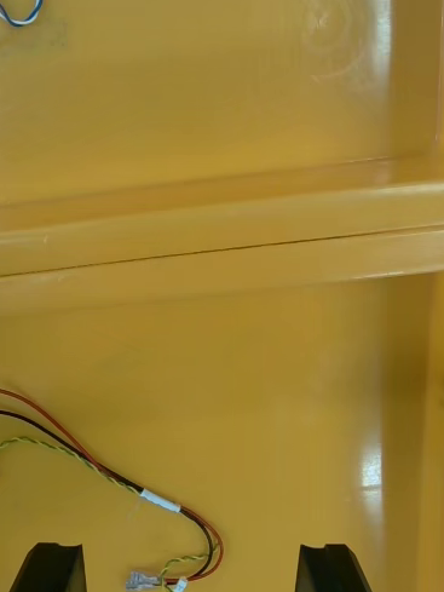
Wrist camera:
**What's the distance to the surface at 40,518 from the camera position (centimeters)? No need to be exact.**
The depth is 27 cm.

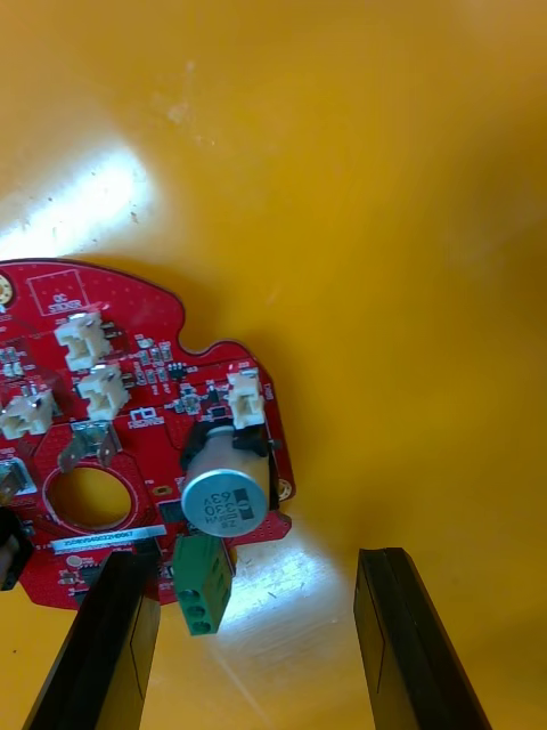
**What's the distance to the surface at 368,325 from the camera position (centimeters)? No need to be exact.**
The depth is 10 cm.

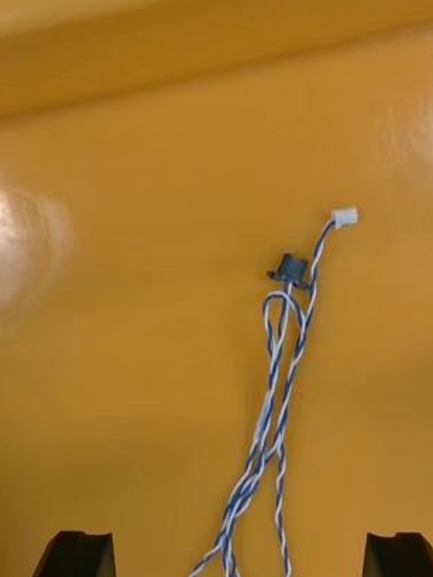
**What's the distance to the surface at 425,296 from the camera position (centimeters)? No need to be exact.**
The depth is 20 cm.

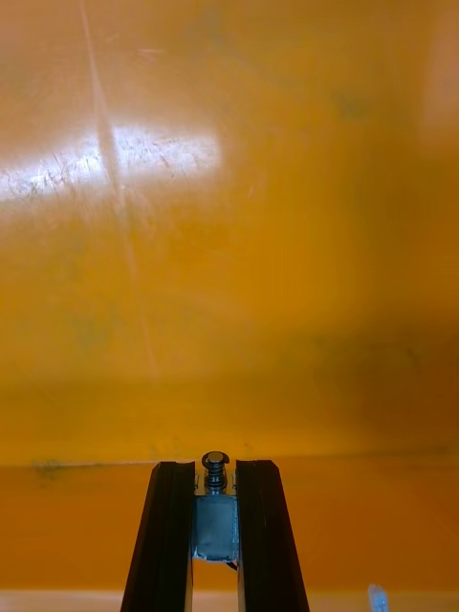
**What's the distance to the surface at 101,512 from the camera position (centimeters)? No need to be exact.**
The depth is 19 cm.

